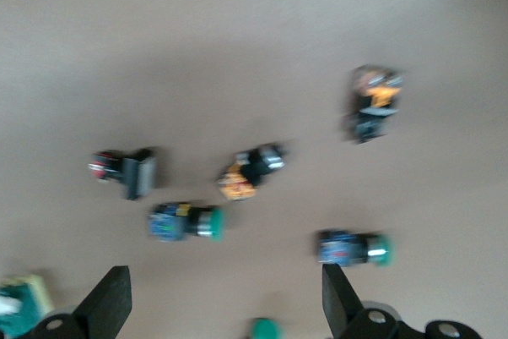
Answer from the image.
shift to point the gripper at the switch at <14, 302>	27 cm left, then 15 cm down.
